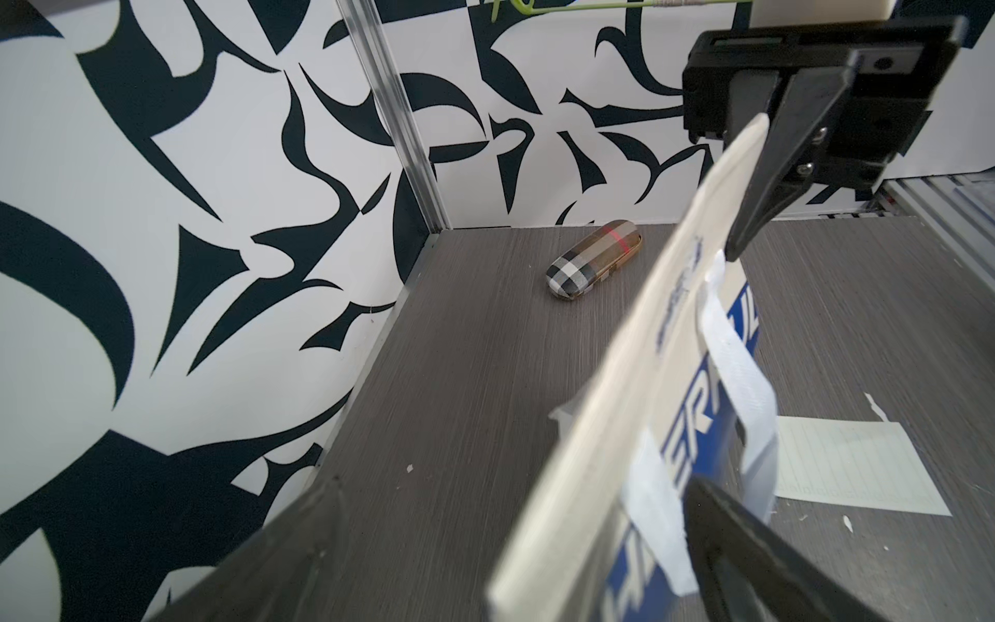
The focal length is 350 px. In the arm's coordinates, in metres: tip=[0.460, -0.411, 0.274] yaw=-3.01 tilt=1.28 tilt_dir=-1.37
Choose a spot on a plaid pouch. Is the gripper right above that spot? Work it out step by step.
Plaid pouch: at (591, 257)
Going straight down, the gripper lands at: (578, 617)
Offset right in the picture ≈ 0.072 m
Offset up in the picture ≈ 0.349 m
Picture right, in the arm's axes = (cos(yaw), sin(yaw)) = (cos(-3.01), sin(-3.01)) = (-0.991, -0.131)
Picture up, in the arm's axes = (-sin(yaw), cos(yaw)) = (0.131, -0.991)
Move = offset right × picture right + offset up × picture up = 0.072 × (-0.991, -0.131) + 0.349 × (0.131, -0.991) = (-0.026, -0.355) m
Goal = tip + move = (0.460, -0.411) + (-0.026, -0.355) = (0.434, -0.766) m
Distance to move = √((-0.026)² + (-0.355)²) = 0.356 m
Lined up (within 0.02 m)? 0.356 ≥ 0.02, so no
